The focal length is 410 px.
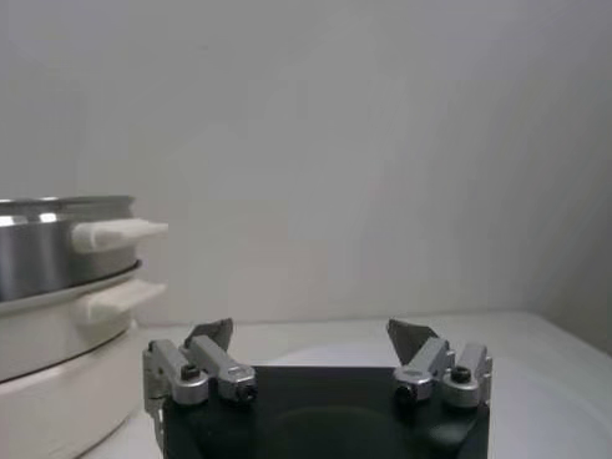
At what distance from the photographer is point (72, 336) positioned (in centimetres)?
31.7

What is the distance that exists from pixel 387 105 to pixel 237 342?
438 mm

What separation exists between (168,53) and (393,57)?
363 millimetres

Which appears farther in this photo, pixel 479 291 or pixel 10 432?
pixel 479 291

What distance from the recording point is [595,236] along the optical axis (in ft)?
2.230

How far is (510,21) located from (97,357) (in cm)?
72.2

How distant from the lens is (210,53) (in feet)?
2.158

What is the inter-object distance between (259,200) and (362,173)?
0.570ft

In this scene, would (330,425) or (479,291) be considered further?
(479,291)

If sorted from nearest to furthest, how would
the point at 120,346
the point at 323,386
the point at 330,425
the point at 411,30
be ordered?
the point at 330,425 < the point at 323,386 < the point at 120,346 < the point at 411,30

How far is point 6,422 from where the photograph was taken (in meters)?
0.278

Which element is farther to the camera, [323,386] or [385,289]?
[385,289]

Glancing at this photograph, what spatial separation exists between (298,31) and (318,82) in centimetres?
8.6

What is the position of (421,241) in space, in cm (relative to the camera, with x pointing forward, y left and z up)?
(68.2, -19.1, -2.0)

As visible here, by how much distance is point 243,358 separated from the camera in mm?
543

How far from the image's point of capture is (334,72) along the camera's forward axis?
655 millimetres

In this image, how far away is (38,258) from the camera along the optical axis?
29.3cm

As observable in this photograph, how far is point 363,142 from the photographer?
26.24 inches

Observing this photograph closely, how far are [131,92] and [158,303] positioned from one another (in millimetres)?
360

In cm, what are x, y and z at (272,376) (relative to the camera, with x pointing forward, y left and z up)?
(16.2, 1.4, -5.8)

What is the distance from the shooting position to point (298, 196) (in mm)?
677

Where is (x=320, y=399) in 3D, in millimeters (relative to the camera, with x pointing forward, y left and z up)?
(145, -5, -60)

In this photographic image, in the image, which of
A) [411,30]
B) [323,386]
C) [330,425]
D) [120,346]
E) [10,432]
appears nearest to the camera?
[330,425]
